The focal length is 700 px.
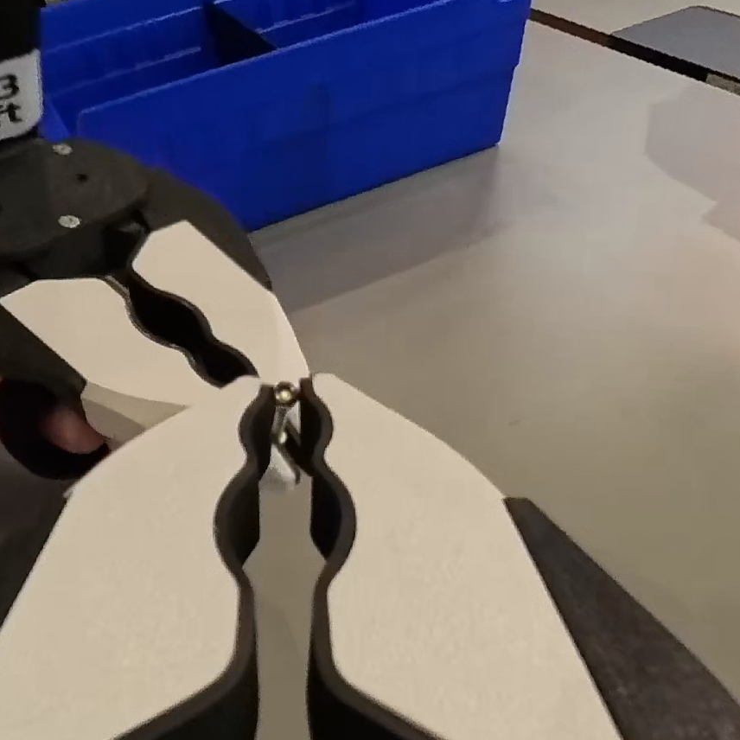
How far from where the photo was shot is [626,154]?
1.597ft

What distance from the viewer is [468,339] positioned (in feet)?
1.17

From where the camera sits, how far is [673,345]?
34.7 cm

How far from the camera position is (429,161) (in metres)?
0.49

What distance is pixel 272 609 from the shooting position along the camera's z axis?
9.72 inches

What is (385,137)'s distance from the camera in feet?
1.49

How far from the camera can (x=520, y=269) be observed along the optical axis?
40.0cm

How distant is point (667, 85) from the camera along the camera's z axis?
56.1 cm
